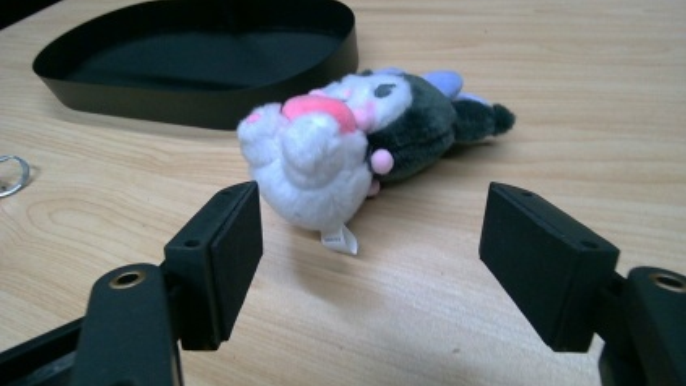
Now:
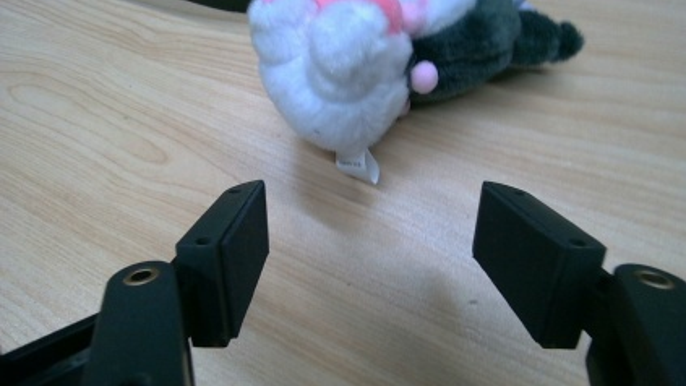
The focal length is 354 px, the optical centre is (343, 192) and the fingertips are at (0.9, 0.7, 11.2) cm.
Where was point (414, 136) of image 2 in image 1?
[388, 210]
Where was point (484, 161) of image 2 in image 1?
[450, 223]
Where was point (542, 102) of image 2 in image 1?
[495, 169]
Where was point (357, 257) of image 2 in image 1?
[347, 321]
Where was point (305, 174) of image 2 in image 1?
[296, 254]
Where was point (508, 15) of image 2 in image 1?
[441, 106]
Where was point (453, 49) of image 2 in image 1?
[400, 137]
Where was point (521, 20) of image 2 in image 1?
[455, 108]
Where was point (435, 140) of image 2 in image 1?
[406, 211]
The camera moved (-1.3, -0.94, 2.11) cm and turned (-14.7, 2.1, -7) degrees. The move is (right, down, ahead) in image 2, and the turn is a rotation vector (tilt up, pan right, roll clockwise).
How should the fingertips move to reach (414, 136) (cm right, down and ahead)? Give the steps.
In image 1: (388, 210)
Lens distortion: small
Without the rotation = (388, 210) rotated by (14.7, -2.1, 7) degrees = (379, 123)
Parallax in x = 379 - 414 = -35 px
Pixels from centre = 379 - 343 = 36 px
Depth = (focal length * move right - pixels from centre * move ahead) / parallax = (354 * (-1.3) - 36 * 2.11) / (-35) = (-460.2 - 75.96) / (-35) = -536.16 / (-35) = 15.3 cm
Right of the camera = (x - centre x) * depth / focal length = (414 - 343) * 15.3 / 354 = 3.1 cm
Down from the camera = (y - centre y) * depth / focal length = (136 - 192) * 15.3 / 354 = -2.4 cm
From the fingertips = (right, down, depth) - fingertips = (3.1, -2.4, 15.3) - (0.9, 0.7, 11.2) = (2.2, -3.1, 4.1) cm
Between the fingers? no
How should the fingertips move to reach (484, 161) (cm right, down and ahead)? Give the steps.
In image 1: (450, 223)
Lens distortion: small
Without the rotation = (450, 223) rotated by (14.7, -2.1, 7) degrees = (438, 144)
Parallax in x = 438 - 484 = -46 px
Pixels from centre = 438 - 343 = 95 px
Depth = (focal length * move right - pixels from centre * move ahead) / parallax = (354 * (-1.3) - 95 * 2.11) / (-46) = (-460.2 - 200.45) / (-46) = -660.65 / (-46) = 14.4 cm
Right of the camera = (x - centre x) * depth / focal length = (484 - 343) * 14.4 / 354 = 5.7 cm
Down from the camera = (y - centre y) * depth / focal length = (161 - 192) * 14.4 / 354 = -1.3 cm
From the fingertips = (right, down, depth) - fingertips = (5.7, -1.3, 14.4) - (0.9, 0.7, 11.2) = (4.8, -2.0, 3.2) cm
Between the fingers? no
